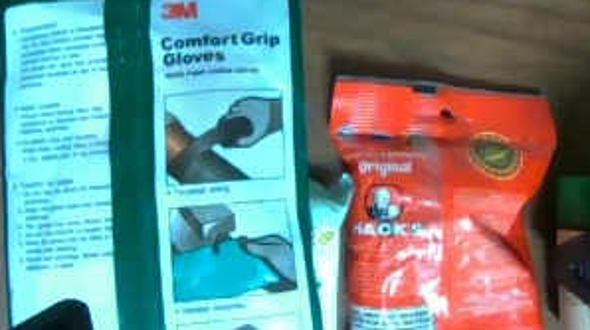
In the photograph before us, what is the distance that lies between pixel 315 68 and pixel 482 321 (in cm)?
14.5

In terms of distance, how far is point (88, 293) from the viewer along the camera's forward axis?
28.4cm

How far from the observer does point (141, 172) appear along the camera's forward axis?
0.917ft

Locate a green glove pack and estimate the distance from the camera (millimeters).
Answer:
(171, 168), 277 millimeters

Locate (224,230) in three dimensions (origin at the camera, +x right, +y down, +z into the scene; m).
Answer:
(-0.028, 0.026, 0.274)

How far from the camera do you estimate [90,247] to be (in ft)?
0.931

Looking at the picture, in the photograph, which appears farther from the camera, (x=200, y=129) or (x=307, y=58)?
(x=307, y=58)

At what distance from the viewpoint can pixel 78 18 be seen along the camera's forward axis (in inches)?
11.40

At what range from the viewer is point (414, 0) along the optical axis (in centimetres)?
32.6

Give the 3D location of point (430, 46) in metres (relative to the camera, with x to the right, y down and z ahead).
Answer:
(0.071, -0.062, 0.327)

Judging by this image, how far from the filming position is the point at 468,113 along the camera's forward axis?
306 millimetres

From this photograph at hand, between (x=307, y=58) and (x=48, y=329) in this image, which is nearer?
(x=48, y=329)

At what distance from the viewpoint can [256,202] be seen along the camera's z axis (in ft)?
0.902

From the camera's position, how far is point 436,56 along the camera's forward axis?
1.073ft

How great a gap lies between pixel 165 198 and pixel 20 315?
82 mm

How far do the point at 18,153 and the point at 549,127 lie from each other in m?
0.247

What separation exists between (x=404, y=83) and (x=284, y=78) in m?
0.062

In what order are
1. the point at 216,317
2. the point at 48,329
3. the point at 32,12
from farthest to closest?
the point at 32,12 > the point at 216,317 > the point at 48,329
